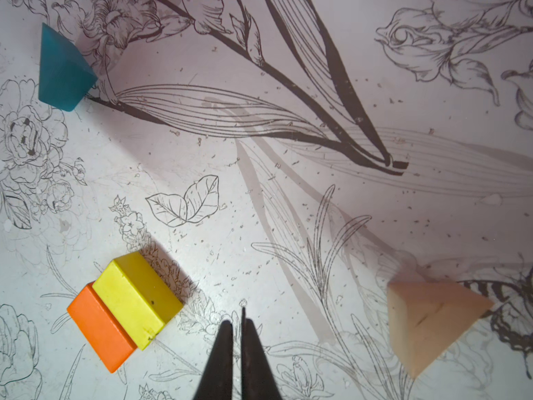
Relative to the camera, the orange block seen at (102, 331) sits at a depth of 17.6 centimetres.
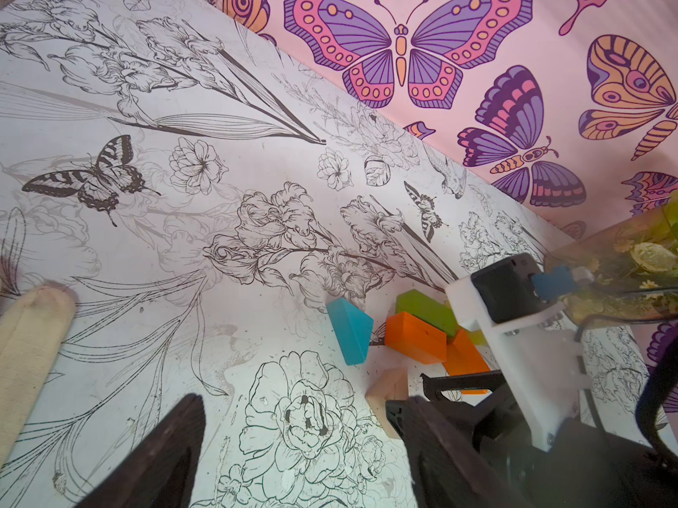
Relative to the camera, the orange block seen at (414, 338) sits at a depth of 29.5 centimetres.
